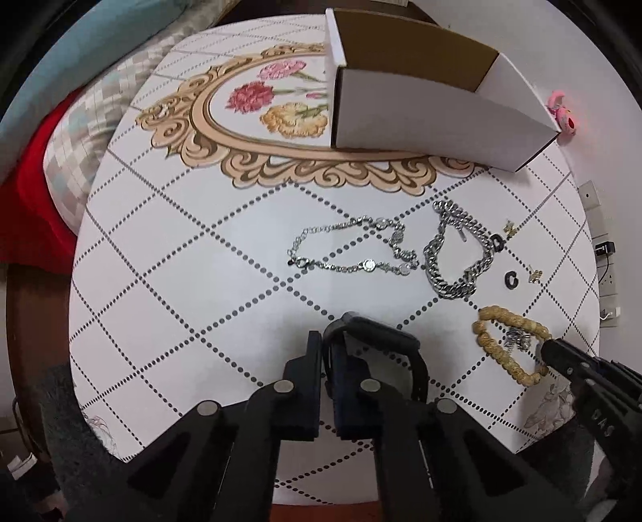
**Tell me how far into the scene the surface at <437, 209> sits, measured from the camera.
A: 15.4 cm
B: 26.2 cm**
A

**What is the distance between the camera and the surface at <432, 262>?
A: 14.8 cm
B: 30.0 cm
C: 123.5 cm
D: 60.9 cm**
A

**how far away is the surface at <375, 274> from the camera in this shot
A: 70.2 cm
B: 14.6 cm
C: 32.0 cm**
B

